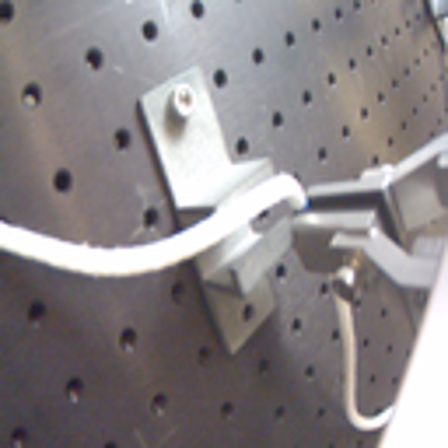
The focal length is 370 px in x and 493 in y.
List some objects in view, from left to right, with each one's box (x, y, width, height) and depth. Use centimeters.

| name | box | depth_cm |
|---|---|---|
| metal bracket | [140, 70, 150, 284] | 14.0 |
| silver screw | [172, 84, 24, 38] | 13.7 |

